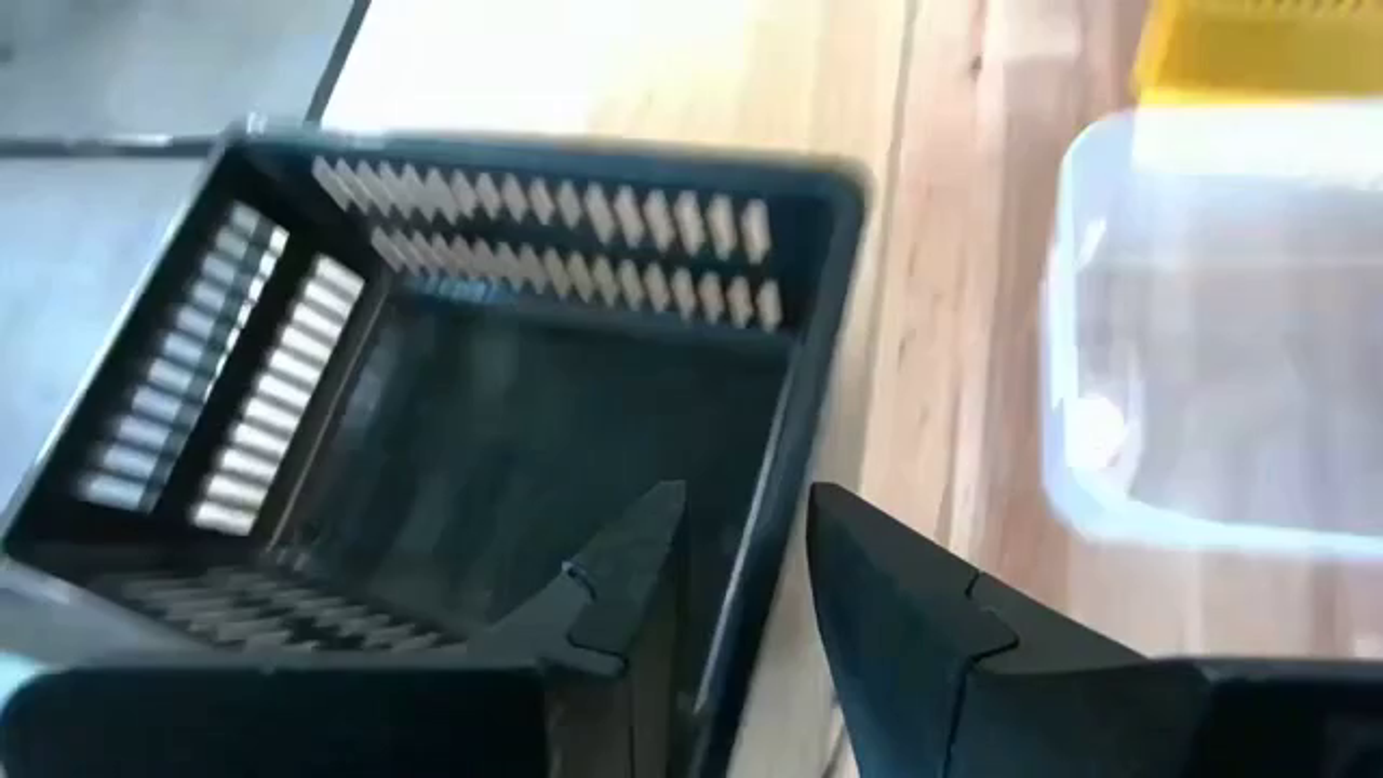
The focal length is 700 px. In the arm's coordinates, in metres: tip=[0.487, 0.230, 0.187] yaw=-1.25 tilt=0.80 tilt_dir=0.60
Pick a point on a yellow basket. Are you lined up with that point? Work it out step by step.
Yellow basket: at (1226, 50)
Going straight down, the gripper lands at: (761, 517)
Gap right in the image: about 0.192 m
Gap up in the image: about 0.247 m
Image right, in the arm's axes = (cos(yaw), sin(yaw)) = (cos(-1.25), sin(-1.25)) = (0.315, -0.949)
Image up, in the arm's axes = (-sin(yaw), cos(yaw)) = (0.949, 0.315)
Move = gap right * image right + gap up * image up = 0.192 * (0.315, -0.949) + 0.247 * (0.949, 0.315) = (0.295, -0.104) m
New position = tip + move = (0.487, 0.230) + (0.295, -0.104) = (0.782, 0.126) m
Length of the move = sqrt(0.295^2 + (-0.104)^2) = 0.313 m
Lined up (within 0.02 m)? 0.313 >= 0.02, so no
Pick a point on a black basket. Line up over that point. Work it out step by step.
Black basket: at (424, 316)
Going straight down, the gripper lands at: (761, 517)
Gap right in the image: about -0.106 m
Gap up in the image: about 0.077 m
Image right, in the arm's axes = (cos(yaw), sin(yaw)) = (cos(-1.25), sin(-1.25)) = (0.315, -0.949)
Image up, in the arm's axes = (-sin(yaw), cos(yaw)) = (0.949, 0.315)
Move = gap right * image right + gap up * image up = -0.106 * (0.315, -0.949) + 0.077 * (0.949, 0.315) = (0.040, 0.125) m
New position = tip + move = (0.487, 0.230) + (0.040, 0.125) = (0.527, 0.355) m
Length of the move = sqrt(0.040^2 + 0.125^2) = 0.131 m
Already lined up (within 0.02 m)? 0.131 >= 0.02, so no
